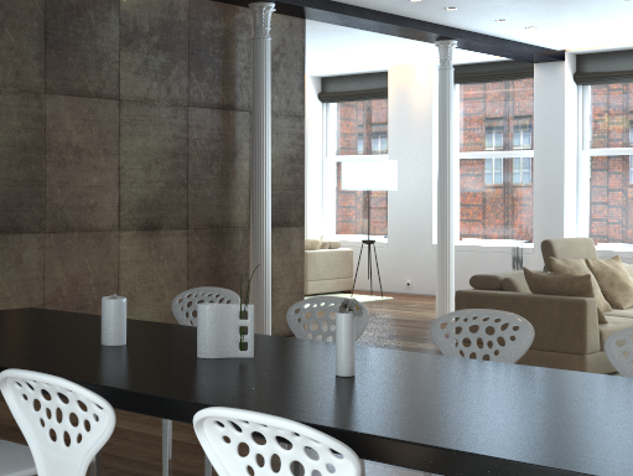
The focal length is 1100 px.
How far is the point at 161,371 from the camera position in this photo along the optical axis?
10.9 feet

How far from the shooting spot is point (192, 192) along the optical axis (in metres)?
8.95

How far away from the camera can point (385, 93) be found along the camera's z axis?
1509cm

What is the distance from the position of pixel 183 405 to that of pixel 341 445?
84 cm

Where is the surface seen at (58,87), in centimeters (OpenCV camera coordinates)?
(-187, -109, 781)

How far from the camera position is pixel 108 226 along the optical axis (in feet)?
27.0

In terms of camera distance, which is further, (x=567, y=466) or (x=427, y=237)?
(x=427, y=237)

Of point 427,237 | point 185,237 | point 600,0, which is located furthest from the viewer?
point 427,237

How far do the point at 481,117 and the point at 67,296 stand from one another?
7806mm

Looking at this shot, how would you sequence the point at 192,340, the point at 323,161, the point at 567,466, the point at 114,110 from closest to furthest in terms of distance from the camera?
the point at 567,466 → the point at 192,340 → the point at 114,110 → the point at 323,161

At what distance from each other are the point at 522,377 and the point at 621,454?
3.20 feet

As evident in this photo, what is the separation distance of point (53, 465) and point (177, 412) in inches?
13.6

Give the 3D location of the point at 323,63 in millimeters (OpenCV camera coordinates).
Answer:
(92, -2256, 14236)

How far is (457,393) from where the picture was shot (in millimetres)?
3044

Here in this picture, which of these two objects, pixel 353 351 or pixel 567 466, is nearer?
pixel 567 466

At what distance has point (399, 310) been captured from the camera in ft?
41.1

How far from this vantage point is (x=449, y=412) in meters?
2.78

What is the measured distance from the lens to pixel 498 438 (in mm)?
2492

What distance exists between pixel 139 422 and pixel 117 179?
268cm

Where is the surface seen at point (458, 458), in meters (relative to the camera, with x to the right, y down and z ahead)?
(0.29, 0.46, 2.36)

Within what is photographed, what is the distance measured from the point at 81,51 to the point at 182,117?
1.16 meters

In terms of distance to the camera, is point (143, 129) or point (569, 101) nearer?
point (143, 129)

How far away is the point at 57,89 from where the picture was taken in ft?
25.6
